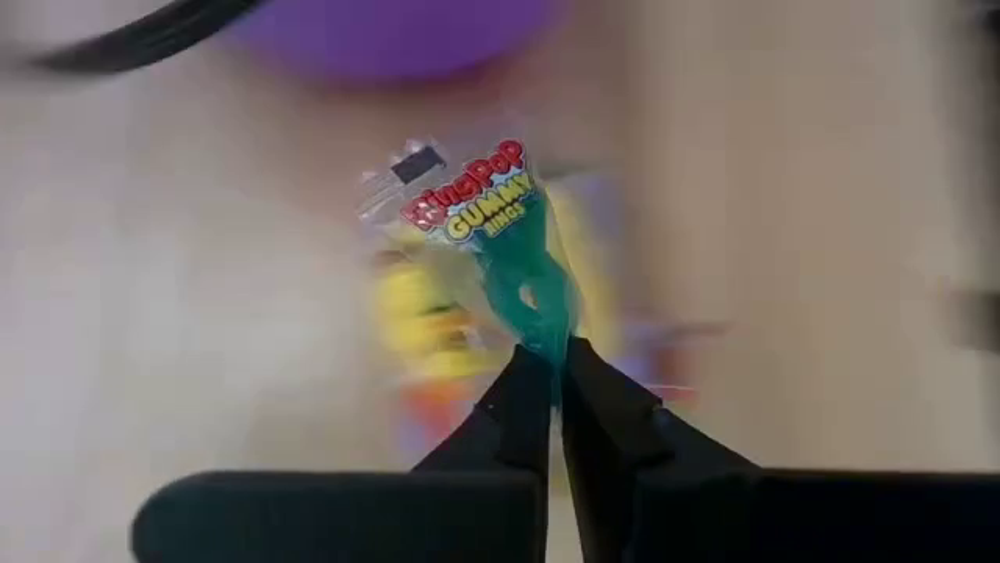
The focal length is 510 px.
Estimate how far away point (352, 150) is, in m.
0.17
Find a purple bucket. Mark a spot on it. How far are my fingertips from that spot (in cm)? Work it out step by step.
Where the fingertips would meet: pixel (550, 375), depth ≈ 11.0 cm
Purple bucket: pixel (341, 39), depth ≈ 16.6 cm
Forward = object depth - fingertip depth = 16.6 - 11.0 = 5.6 cm
Right of the fingertips ≈ -6.4 cm
Down from the fingertips ≈ -10.0 cm
Distance = √(forward² + right² + down²) = √(5.6² + (-6.4)² + (-10.0)²) = 13.1 cm
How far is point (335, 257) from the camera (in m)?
0.16
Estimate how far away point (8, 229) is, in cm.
14.7
